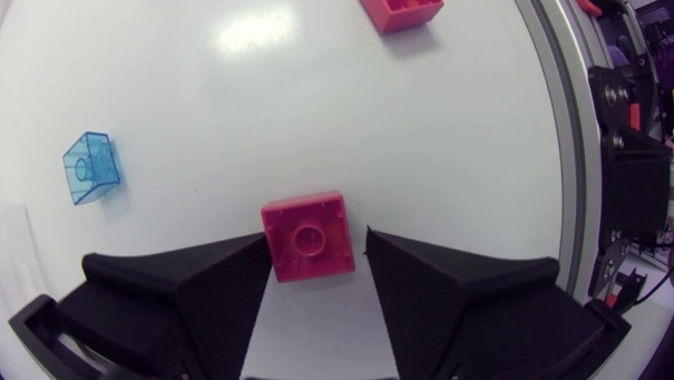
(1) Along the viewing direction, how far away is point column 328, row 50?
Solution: 10.8 centimeters
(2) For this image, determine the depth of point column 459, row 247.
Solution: 12.5 centimeters
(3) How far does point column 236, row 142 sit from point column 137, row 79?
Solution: 7.7 centimeters
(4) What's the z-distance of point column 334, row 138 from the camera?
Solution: 11.3 centimeters
